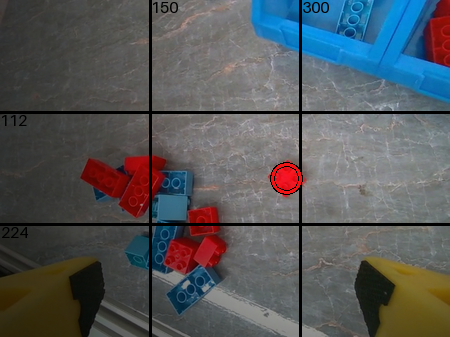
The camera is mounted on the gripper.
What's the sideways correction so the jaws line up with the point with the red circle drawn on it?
Right 6.7 centimeters.

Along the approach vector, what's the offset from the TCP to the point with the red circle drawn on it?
21.2 centimeters.

